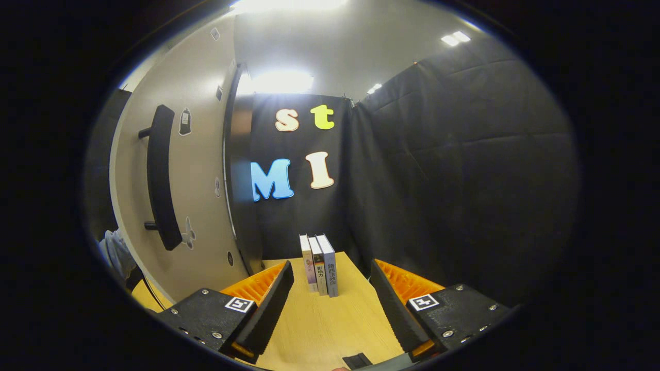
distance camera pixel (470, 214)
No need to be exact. Roughly 435 mm.
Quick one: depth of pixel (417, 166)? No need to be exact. Roughly 669 mm.
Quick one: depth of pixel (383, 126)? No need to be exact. Roughly 874 mm.
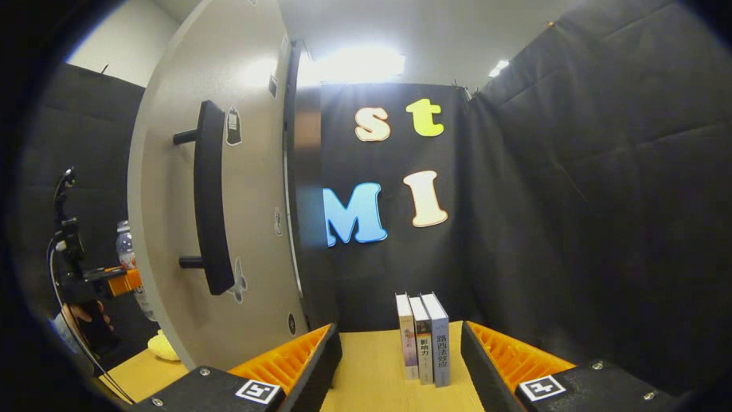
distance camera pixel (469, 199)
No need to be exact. Roughly 1025 mm.
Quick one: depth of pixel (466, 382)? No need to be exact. Roughly 405 mm.
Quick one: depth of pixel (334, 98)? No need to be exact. Roughly 1254 mm.
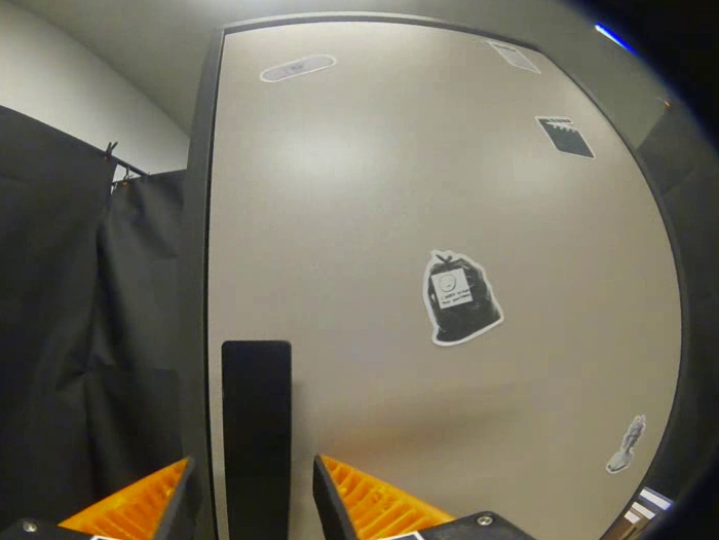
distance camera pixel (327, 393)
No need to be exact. Roughly 159 mm.
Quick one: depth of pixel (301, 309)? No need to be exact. Roughly 170 mm.
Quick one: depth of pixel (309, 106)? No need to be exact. Roughly 206 mm.
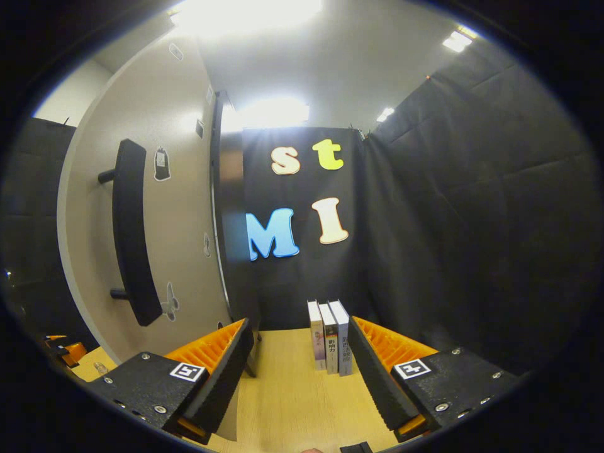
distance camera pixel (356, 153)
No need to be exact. Roughly 1056 mm.
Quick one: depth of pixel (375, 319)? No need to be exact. Roughly 832 mm.
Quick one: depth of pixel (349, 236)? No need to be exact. Roughly 1030 mm.
